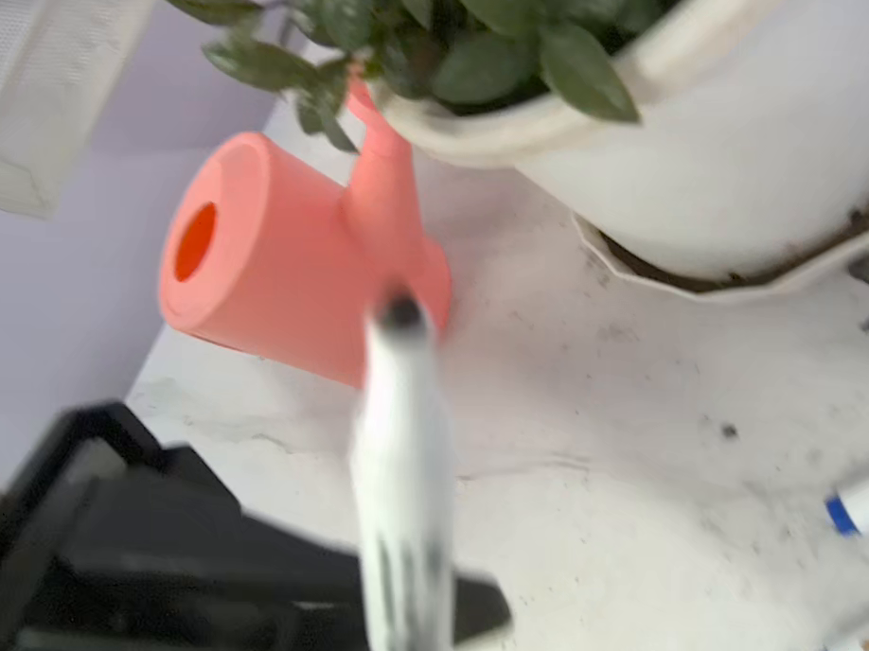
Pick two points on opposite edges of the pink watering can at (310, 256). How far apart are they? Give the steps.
True size ≈ 12.9 cm
Edges: (167, 322), (419, 207)
Size in the image = √((419 − 167)² + (322 − 207)²) = 277 px
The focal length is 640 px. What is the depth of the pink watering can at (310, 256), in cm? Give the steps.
Distance from the camera = focal length × true size ÷ size in the image = 640 × 12.9 ÷ 277 = 29.8 cm
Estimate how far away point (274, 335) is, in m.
0.301
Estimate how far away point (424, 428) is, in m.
0.080
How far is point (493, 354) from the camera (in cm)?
32.8
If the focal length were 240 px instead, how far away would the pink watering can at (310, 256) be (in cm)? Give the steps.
Distance from the camera = focal length × true size ÷ size in the image = 240 × 12.9 ÷ 277 = 11.2 cm
